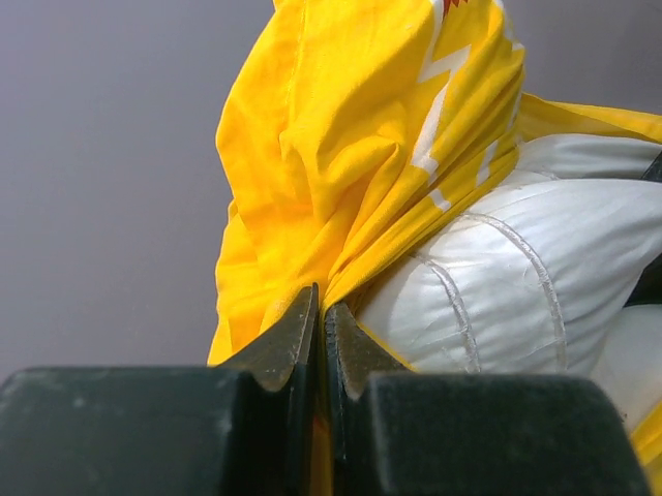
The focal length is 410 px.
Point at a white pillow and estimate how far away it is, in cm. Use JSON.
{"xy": [515, 289], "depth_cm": 15.3}
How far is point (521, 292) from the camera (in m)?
0.153
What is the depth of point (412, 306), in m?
0.151
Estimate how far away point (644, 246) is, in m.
0.164
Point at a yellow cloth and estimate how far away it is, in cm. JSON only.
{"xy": [370, 123], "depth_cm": 15.0}
